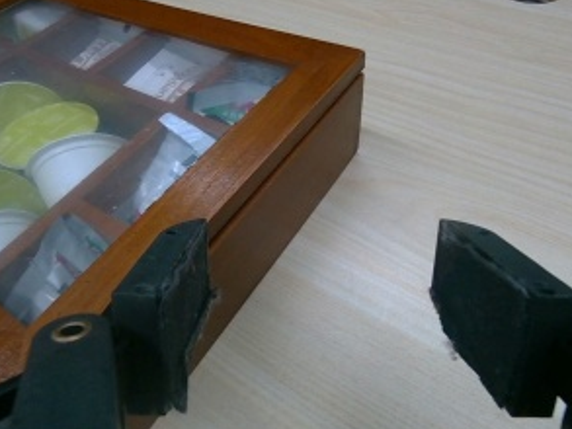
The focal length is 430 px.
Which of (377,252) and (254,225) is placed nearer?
(254,225)

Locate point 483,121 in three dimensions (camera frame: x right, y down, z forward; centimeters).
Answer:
(11.8, -5.6, 25.5)

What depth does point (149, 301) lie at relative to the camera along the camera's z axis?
68 millimetres

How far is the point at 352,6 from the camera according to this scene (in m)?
0.351

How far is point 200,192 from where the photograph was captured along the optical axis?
152 millimetres

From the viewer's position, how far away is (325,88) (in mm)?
183

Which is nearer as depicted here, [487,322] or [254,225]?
[487,322]

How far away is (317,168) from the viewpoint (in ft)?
0.662

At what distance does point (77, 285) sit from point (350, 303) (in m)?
0.111

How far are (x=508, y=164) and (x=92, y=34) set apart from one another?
25.0 cm

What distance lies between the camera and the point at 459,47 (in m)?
0.304

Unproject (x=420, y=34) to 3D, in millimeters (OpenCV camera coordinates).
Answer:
(101, -135, 319)

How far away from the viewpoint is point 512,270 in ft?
0.238

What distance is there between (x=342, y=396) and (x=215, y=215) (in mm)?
87

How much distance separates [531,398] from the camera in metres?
0.071

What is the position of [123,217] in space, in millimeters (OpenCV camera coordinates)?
(-62, 1, 162)

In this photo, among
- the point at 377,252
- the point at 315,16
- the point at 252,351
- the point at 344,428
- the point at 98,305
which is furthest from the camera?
the point at 315,16

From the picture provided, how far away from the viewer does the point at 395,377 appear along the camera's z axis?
16.8 cm

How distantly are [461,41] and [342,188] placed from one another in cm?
16.7

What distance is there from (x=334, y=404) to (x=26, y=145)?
183 millimetres

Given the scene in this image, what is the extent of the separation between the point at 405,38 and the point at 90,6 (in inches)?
8.54

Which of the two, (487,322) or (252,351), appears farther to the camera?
(252,351)

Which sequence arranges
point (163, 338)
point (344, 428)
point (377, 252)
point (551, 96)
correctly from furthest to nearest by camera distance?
point (551, 96) → point (377, 252) → point (344, 428) → point (163, 338)
